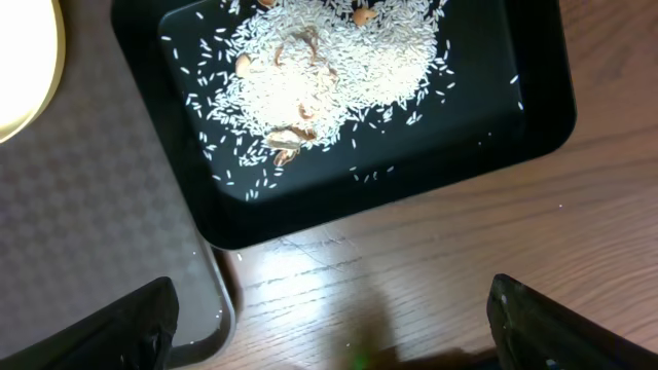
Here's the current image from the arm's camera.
1. sideways move needed to align with the smooth round pale yellow plate at [33, 47]? Round it. Write numbers in words.
twenty-two centimetres to the left
2. In the gripper frame, how far must I translate up or down so I'm aligned with the smooth round pale yellow plate at [33, 47]? Round it. Write numbers in words.
six centimetres up
3. For alignment with the black tray at [476, 135], would you move the gripper left or right?
right
4. How far ahead of the fingertips, along the gripper's axis, is the black tray at [476, 135]? Round it. Write numbers in words.
eighteen centimetres
5. How far should the end effector advance along its axis to be level with the smooth round pale yellow plate at [33, 47]? Round it. Write numbers in words.
nineteen centimetres
